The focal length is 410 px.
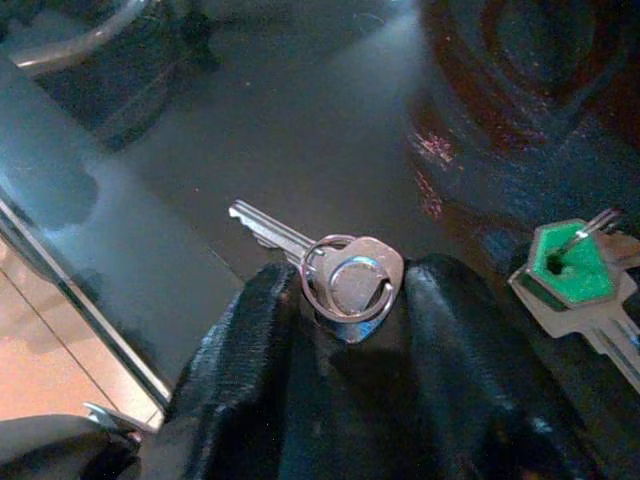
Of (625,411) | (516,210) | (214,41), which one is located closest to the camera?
(625,411)

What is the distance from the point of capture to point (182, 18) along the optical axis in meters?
0.173

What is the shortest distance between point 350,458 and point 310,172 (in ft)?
0.271

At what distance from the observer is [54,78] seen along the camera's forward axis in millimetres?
163

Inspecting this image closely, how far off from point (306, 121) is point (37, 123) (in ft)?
0.337

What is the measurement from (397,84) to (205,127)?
2.76 inches

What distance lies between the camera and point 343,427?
93 millimetres

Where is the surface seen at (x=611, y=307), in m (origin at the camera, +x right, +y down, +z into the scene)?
(0.072, 0.018, 0.099)

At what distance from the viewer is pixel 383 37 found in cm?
15.4

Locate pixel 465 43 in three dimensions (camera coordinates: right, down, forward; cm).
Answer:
(5.4, -7.1, 14.9)

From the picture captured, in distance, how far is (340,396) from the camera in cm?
9.6

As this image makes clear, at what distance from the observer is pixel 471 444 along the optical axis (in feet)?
0.197

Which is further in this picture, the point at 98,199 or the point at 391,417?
the point at 98,199

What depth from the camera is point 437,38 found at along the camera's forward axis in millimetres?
152

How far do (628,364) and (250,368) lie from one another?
0.095 meters

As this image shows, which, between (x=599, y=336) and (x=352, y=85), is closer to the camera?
(x=599, y=336)

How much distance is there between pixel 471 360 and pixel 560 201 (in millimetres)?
79

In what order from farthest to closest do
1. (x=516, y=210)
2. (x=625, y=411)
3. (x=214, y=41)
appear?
(x=214, y=41), (x=516, y=210), (x=625, y=411)

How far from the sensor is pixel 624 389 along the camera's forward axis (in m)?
0.090

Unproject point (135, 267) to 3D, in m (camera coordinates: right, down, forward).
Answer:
(-0.055, 0.010, 0.121)

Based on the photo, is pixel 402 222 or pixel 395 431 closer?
pixel 395 431

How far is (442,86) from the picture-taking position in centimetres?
14.2

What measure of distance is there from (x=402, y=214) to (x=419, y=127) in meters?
0.033
